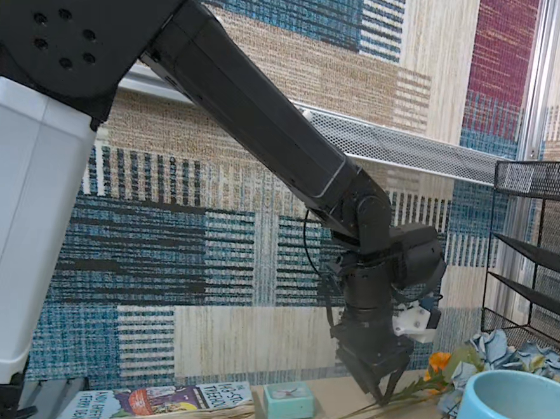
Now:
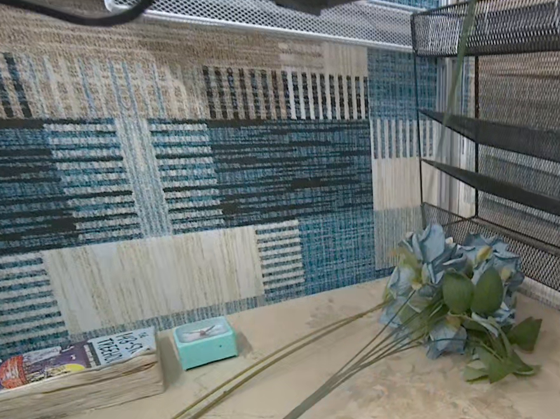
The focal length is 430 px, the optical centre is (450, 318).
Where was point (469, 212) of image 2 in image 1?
[522, 320]
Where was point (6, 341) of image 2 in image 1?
[127, 374]
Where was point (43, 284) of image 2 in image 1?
[168, 332]
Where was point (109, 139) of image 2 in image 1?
[248, 227]
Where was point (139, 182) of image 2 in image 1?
[260, 262]
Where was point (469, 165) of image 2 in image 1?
[527, 280]
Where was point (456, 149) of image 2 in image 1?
[517, 265]
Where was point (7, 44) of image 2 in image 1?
[199, 155]
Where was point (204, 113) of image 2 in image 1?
hidden
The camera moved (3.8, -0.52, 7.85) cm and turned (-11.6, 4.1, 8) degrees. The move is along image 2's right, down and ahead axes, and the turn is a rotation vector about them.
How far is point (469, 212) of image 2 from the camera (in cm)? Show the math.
In image 1: (522, 320)
Lens distortion: small, but non-square pixels can throw off triangulation
Depth by eye ≈ 82.1 cm
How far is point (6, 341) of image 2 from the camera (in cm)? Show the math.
In image 1: (127, 374)
Lens distortion: small
Without the rotation = (127, 374) rotated by (11.6, -4.1, -8) degrees = (88, 336)
Shift in x = 88 − 6 = 82 px
Pixels from centre = 88 − 450 = -362 px
Depth = (focal length × move right − pixels from centre × move ahead) ÷ shift = (430 × 3.8 − (-362) × 7.85) ÷ 82 = (1634 − (-2841.7)) ÷ 82 = 4475.7 ÷ 82 = 54.6 cm
